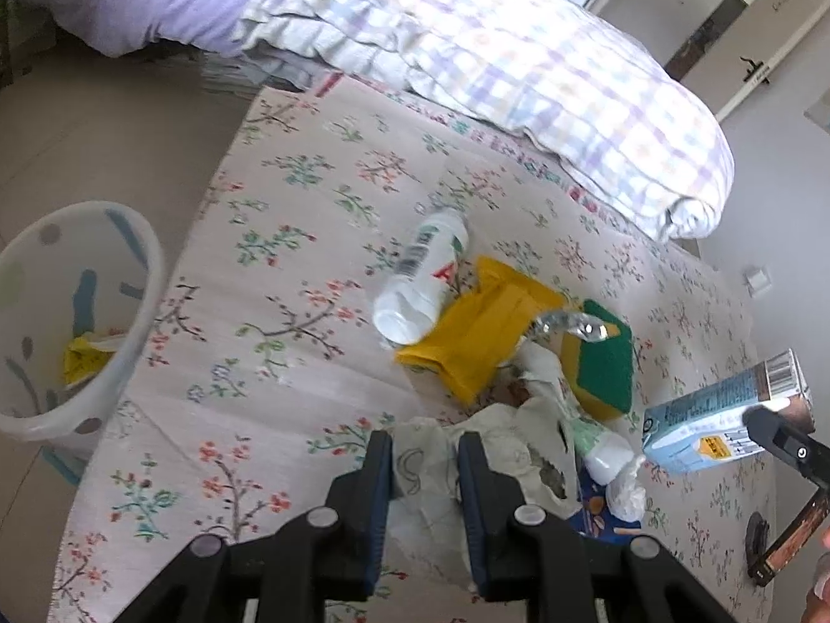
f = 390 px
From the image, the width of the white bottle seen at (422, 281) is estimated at 4cm.
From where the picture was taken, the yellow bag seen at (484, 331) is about 24cm away.
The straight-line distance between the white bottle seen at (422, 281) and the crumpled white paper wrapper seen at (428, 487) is 15cm.
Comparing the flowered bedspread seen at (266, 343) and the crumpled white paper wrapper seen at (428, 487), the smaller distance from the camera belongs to the crumpled white paper wrapper.
